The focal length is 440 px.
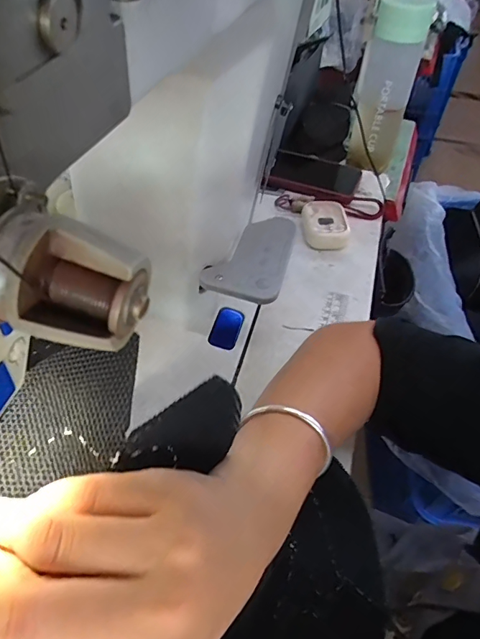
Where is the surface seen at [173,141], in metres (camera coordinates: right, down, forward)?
(-0.044, -0.119, 0.294)

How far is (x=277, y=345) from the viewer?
18.12 inches

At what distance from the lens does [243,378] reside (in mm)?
433

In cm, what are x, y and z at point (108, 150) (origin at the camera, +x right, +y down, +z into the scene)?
(-9.4, -12.1, 31.4)

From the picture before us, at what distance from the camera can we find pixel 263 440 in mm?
235

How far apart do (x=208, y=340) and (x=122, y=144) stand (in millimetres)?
207

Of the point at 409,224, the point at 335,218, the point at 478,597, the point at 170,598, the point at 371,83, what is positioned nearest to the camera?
the point at 170,598

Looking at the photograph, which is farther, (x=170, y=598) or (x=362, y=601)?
(x=362, y=601)

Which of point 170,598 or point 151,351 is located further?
point 151,351

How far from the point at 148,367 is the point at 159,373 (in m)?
0.01

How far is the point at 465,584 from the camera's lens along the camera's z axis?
0.26 metres

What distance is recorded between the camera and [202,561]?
0.15 metres

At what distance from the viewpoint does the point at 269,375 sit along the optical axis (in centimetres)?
43.7

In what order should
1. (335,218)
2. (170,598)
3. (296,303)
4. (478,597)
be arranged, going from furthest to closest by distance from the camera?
(335,218), (296,303), (478,597), (170,598)

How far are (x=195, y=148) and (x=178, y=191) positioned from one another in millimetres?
37

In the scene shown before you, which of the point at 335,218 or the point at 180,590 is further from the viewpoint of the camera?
the point at 335,218

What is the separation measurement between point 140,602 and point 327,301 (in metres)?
0.40

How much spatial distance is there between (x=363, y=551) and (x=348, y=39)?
107.0 cm

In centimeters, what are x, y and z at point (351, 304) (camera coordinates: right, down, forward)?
(12.4, -1.6, 49.2)

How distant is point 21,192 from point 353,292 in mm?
459

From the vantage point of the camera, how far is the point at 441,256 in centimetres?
75.9

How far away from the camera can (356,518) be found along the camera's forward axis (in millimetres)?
317

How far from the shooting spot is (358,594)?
285 millimetres
